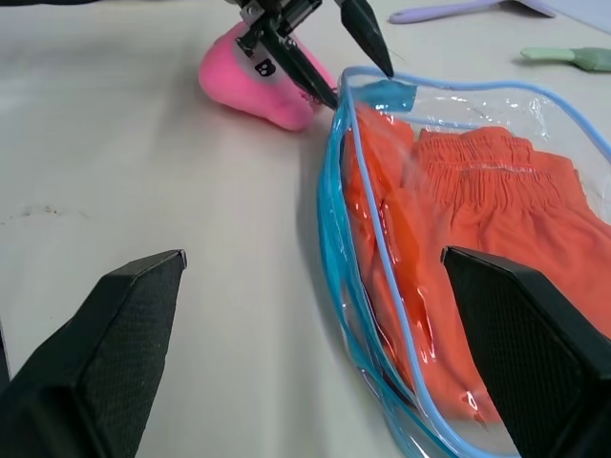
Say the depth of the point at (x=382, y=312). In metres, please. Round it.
0.18 m

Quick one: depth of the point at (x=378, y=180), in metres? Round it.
0.24 m

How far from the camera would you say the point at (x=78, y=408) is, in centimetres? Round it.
5 cm

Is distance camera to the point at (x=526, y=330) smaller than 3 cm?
No

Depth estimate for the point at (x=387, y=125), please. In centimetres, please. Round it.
27 cm

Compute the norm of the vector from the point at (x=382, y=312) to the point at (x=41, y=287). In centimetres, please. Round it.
18 cm

